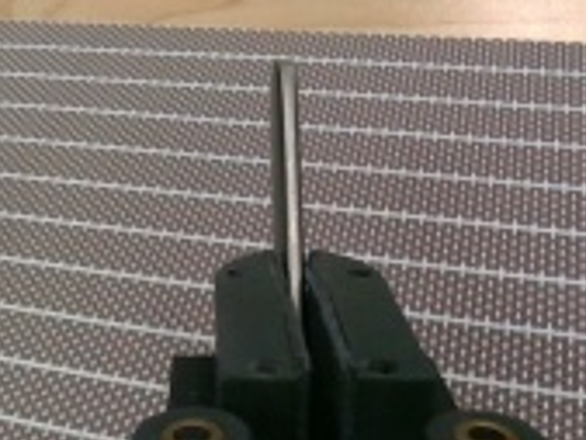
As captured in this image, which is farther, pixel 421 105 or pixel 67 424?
pixel 421 105

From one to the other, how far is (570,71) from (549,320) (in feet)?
0.25

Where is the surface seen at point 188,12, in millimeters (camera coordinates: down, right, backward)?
(-62, -32, -230)

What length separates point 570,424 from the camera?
138mm

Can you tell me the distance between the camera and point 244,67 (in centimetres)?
21.1

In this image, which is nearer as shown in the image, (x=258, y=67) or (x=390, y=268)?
(x=390, y=268)

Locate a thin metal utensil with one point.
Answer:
(286, 171)

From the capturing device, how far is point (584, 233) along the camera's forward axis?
16.5 cm

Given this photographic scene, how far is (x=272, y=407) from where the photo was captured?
0.08 metres

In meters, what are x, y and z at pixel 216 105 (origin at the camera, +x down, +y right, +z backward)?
(-0.030, -0.021, -0.202)

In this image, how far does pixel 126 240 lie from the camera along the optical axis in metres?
0.17

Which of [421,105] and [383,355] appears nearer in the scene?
[383,355]

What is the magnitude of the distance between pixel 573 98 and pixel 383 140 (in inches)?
1.85

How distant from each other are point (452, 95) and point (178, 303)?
3.46 inches

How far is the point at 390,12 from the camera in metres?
0.22

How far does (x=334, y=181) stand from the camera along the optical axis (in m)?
0.18

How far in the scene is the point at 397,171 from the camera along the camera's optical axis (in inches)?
7.13

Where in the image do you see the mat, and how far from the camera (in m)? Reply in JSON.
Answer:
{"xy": [466, 206], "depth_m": 0.173}
